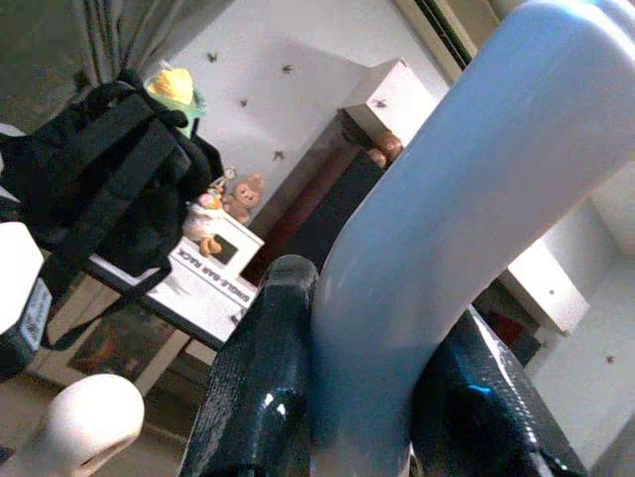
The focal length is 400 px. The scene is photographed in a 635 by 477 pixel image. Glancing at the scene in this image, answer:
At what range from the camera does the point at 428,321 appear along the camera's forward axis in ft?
0.203

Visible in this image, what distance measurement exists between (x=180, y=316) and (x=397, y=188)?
0.749 m

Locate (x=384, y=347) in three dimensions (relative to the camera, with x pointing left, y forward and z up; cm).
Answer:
(-1.1, 6.4, -1.8)

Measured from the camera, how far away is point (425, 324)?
6.2 centimetres

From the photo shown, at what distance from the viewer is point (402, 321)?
2.43 inches

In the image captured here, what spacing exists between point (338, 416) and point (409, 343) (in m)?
0.019

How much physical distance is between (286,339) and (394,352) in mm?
18

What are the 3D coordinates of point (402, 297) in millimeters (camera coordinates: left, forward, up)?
(-13, 61, -10)

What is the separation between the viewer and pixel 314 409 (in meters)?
0.068

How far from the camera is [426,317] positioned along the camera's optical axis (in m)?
0.062

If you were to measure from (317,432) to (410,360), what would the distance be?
0.072 ft

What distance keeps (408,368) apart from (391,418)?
11 mm

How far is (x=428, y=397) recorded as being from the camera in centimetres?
6.5

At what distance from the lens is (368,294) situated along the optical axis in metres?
0.060

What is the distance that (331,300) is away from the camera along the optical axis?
6.2 centimetres

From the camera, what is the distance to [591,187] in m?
0.062

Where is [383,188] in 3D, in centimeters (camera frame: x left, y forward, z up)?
(-1.0, 6.0, 0.7)
